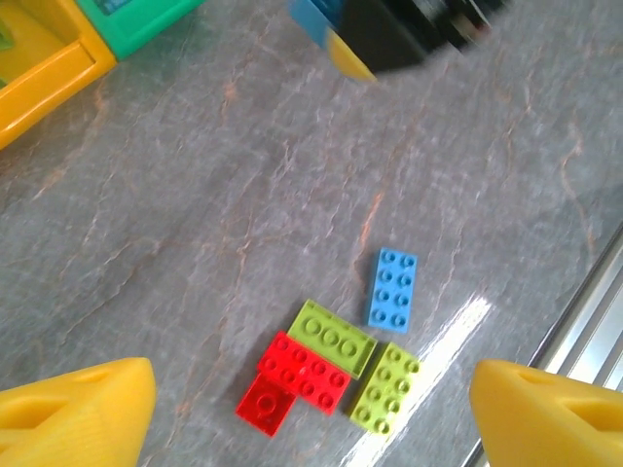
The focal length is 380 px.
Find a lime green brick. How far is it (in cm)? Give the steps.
Location: (316, 328)
Opposite edges: (297, 316), (367, 360)
Size in the image = √((367 - 297)² + (360 - 316)²) = 83 px
Actual size ≈ 6.4 cm
Distance from the camera = focal length × actual size / size in the image = 380 × 6.4 / 83 = 29.3 cm
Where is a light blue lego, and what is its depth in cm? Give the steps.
Location: (387, 308)
Opposite edges: (385, 329), (397, 251)
Size in the image = √((397 - 385)² + (329 - 251)²) = 79 px
Actual size ≈ 6.3 cm
Distance from the camera = focal length × actual size / size in the image = 380 × 6.3 / 79 = 30.3 cm
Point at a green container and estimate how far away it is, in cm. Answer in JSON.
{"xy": [127, 23], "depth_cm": 30.9}
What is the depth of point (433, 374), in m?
0.310
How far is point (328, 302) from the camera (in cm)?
31.4
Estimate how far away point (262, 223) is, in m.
0.324
